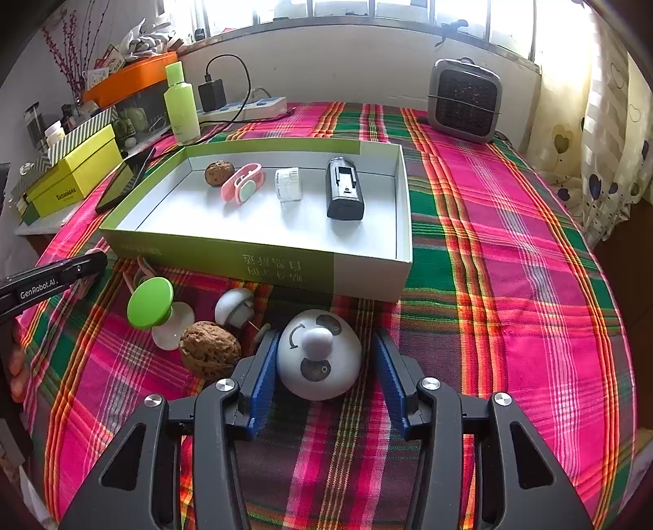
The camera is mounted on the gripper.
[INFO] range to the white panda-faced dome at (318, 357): 99 millimeters
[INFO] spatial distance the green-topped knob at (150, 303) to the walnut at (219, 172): 149 millimeters
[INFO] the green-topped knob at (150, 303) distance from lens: 110 millimeters
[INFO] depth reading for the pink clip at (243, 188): 197 millimeters
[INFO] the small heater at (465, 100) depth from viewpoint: 265 millimeters
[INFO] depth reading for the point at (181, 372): 116 millimeters
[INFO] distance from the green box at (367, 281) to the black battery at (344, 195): 75 millimeters
